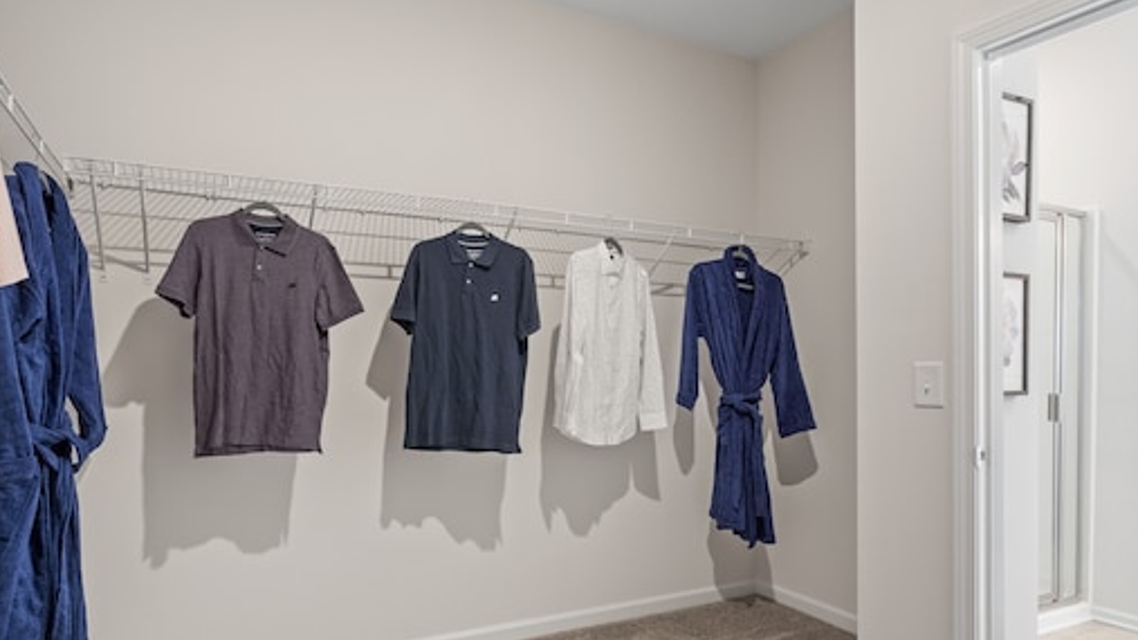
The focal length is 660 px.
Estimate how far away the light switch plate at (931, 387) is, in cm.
189.7
